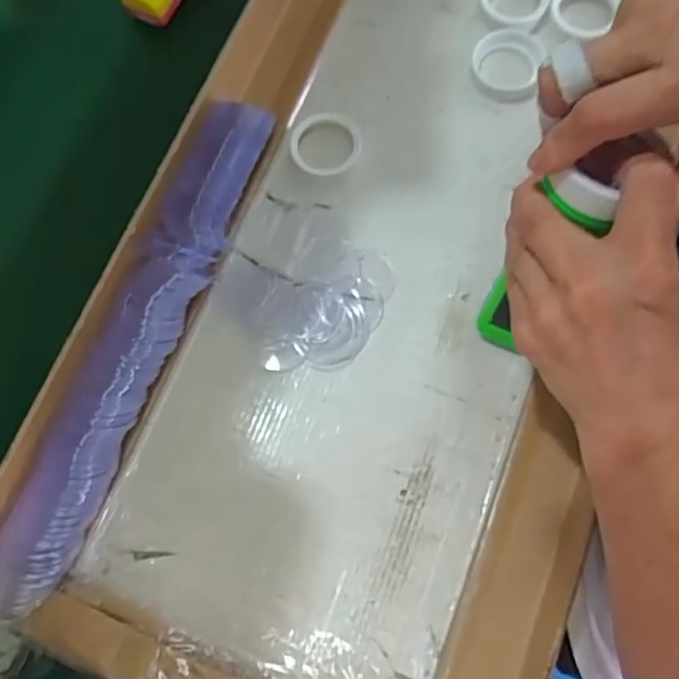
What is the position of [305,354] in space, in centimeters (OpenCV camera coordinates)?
(-2.3, 1.0, 41.7)

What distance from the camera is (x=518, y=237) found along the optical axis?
29.5 centimetres

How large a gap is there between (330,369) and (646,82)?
0.25 meters

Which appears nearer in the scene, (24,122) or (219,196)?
(219,196)

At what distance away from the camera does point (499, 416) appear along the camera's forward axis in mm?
403

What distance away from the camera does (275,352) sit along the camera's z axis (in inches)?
16.43

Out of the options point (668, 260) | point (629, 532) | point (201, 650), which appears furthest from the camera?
point (201, 650)

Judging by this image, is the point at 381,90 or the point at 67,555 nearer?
the point at 67,555

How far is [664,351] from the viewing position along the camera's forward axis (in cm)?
25.3

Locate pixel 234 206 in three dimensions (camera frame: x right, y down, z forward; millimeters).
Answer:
(-74, -94, 428)

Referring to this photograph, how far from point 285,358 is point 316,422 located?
0.160 ft

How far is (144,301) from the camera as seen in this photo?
1.270ft

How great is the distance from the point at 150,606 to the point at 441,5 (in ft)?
1.67

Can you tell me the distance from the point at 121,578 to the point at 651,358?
1.086ft

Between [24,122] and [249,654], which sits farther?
[24,122]

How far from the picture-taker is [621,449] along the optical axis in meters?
0.27

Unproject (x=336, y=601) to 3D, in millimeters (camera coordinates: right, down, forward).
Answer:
(-2, 162, 376)

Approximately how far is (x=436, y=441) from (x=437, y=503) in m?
0.04

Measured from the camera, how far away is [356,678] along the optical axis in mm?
359

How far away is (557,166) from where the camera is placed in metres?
0.27

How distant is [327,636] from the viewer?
0.37m

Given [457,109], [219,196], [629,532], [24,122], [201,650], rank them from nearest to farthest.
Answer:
[629,532], [201,650], [219,196], [457,109], [24,122]

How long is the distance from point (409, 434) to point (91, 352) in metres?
0.21
